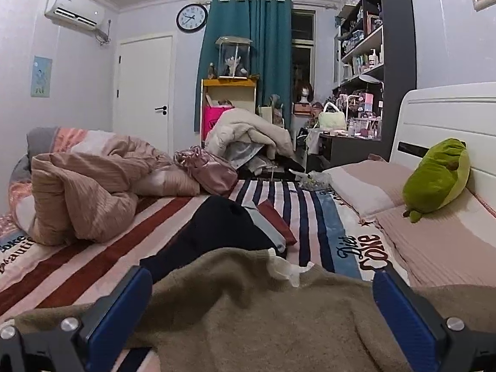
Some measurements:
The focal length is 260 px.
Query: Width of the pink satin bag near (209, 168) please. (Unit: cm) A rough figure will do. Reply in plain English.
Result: The breadth of the pink satin bag near (209, 168) is about 14cm.
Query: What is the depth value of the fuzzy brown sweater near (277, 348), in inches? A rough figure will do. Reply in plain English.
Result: The range from the camera to the fuzzy brown sweater near (277, 348) is 14in.
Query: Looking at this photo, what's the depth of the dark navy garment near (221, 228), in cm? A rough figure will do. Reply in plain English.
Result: In this image, the depth of the dark navy garment near (221, 228) is roughly 53cm.
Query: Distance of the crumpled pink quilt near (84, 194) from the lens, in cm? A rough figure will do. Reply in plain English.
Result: The crumpled pink quilt near (84, 194) is at a depth of 60cm.
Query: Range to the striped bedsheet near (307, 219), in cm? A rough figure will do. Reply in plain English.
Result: Relative to the camera, the striped bedsheet near (307, 219) sits at a depth of 98cm.
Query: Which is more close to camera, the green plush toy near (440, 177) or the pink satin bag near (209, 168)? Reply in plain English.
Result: Between the green plush toy near (440, 177) and the pink satin bag near (209, 168), the one closer to the camera is the green plush toy.
